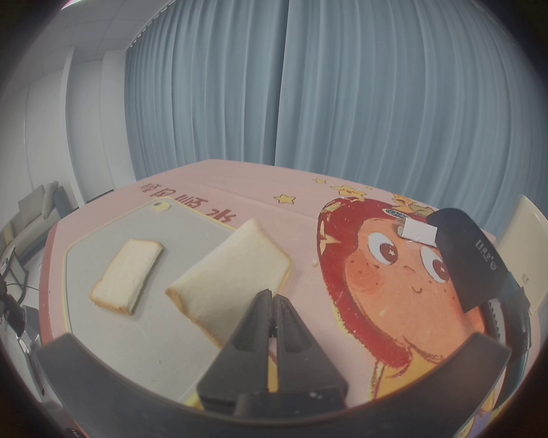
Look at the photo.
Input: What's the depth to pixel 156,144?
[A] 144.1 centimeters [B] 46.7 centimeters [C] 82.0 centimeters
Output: [A]
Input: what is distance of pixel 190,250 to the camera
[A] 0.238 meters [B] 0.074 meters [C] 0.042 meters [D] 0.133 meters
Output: [D]
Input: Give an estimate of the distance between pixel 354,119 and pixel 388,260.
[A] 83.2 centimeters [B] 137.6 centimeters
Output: [A]
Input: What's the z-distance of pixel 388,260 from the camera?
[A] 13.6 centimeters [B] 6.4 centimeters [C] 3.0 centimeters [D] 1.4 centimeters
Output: [A]
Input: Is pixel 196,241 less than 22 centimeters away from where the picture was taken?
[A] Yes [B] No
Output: [A]
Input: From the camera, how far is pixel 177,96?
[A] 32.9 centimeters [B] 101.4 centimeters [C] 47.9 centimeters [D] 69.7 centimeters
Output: [B]
